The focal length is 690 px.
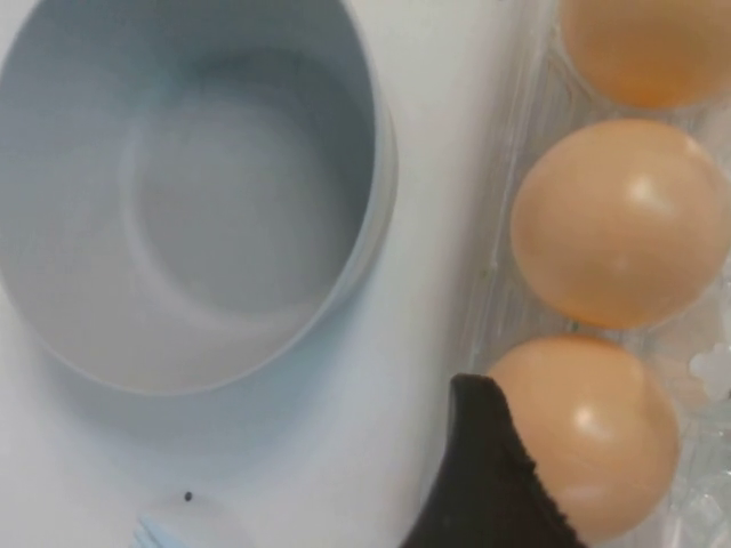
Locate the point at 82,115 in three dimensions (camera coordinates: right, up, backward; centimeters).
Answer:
(-9.7, 5.6, -23.7)

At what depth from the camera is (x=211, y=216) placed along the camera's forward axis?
24.8 centimetres

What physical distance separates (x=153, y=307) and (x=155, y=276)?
1.2 centimetres

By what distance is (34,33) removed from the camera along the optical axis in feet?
0.704

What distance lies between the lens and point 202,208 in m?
0.250

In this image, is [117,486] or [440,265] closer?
[440,265]

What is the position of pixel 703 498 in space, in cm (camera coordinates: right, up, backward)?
(8.8, -5.7, -18.4)

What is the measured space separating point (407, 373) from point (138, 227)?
0.375 feet

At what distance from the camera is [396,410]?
0.724 feet

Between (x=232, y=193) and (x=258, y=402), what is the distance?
0.074 meters

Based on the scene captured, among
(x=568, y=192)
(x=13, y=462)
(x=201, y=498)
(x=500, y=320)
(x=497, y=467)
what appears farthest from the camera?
(x=13, y=462)

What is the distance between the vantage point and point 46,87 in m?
0.224

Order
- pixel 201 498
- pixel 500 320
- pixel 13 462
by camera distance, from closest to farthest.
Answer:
pixel 500 320 → pixel 201 498 → pixel 13 462

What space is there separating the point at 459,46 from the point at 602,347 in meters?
0.107

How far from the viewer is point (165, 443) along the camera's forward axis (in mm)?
257

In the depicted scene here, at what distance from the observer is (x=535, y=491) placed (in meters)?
0.076

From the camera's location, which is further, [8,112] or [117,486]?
[117,486]

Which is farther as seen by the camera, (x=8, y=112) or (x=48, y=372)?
(x=48, y=372)

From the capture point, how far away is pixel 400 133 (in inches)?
8.74

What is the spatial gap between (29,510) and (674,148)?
27.1 centimetres

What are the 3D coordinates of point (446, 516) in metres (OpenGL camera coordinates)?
(0.008, -0.024, -0.070)

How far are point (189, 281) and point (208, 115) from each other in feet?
0.196

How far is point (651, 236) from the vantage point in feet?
0.459
